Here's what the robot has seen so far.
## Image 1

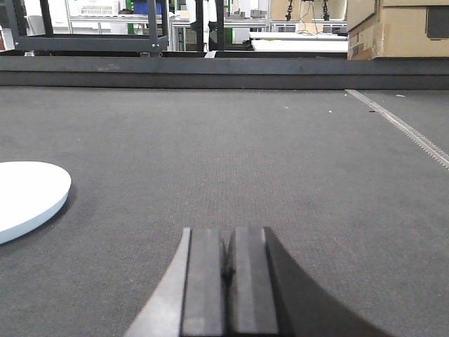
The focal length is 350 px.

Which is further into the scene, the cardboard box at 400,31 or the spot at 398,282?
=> cardboard box at 400,31
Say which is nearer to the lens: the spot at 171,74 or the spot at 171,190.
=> spot at 171,190
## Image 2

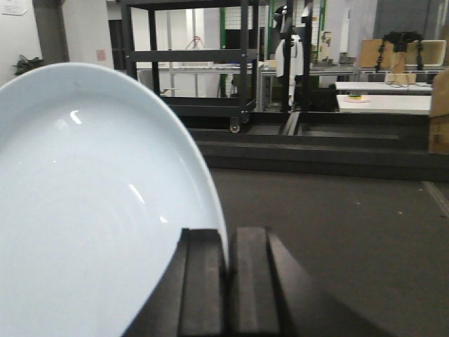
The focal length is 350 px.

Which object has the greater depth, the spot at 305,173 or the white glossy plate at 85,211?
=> spot at 305,173
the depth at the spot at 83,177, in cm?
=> 17.7
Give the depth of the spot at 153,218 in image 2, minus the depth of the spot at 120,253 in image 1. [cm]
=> -16.6
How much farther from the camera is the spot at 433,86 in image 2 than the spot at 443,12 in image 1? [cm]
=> 16.4
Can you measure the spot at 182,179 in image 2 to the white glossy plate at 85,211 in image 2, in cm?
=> 5.3
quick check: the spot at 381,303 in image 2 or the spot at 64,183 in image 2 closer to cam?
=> spot at 64,183 in image 2
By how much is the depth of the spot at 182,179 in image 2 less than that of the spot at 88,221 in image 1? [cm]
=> 21.6
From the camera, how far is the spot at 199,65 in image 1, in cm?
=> 95.2
